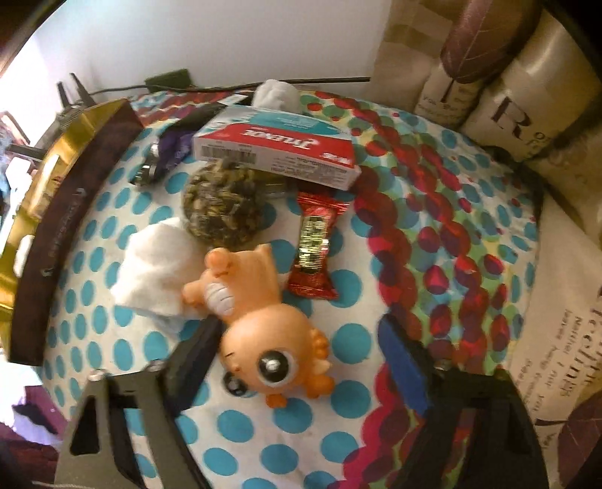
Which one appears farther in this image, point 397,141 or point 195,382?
point 397,141

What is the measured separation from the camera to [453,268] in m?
0.14

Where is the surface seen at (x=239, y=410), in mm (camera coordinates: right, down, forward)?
(-37, 94, 115)

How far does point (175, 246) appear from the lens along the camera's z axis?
109 millimetres

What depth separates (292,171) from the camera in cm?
13.8

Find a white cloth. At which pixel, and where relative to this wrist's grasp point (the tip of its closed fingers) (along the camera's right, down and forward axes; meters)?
(158, 271), offset (-0.073, -0.028, -0.028)

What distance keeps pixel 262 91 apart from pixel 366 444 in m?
0.28

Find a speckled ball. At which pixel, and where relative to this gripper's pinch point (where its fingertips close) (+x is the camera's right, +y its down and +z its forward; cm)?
[221,203], offset (-4.2, -6.4, -1.6)

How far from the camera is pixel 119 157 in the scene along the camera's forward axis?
0.19 meters

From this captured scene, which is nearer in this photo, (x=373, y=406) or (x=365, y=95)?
(x=373, y=406)

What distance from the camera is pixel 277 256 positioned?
150mm

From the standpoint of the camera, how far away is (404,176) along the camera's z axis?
170 millimetres

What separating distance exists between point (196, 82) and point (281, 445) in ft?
1.39

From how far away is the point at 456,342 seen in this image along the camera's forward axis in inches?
4.92

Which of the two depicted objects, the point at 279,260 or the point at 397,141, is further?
the point at 397,141

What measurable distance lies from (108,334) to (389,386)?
206mm

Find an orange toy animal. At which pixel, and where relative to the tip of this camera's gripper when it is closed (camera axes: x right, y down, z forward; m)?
[263,327], offset (-0.016, -0.007, -0.038)

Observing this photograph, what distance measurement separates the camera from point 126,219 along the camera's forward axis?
16.5cm

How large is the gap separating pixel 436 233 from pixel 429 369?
116 mm

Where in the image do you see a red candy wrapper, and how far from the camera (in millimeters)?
[313,247], 131 millimeters

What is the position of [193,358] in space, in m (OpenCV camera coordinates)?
(-0.039, 0.038, 0.073)

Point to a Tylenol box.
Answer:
(278, 147)
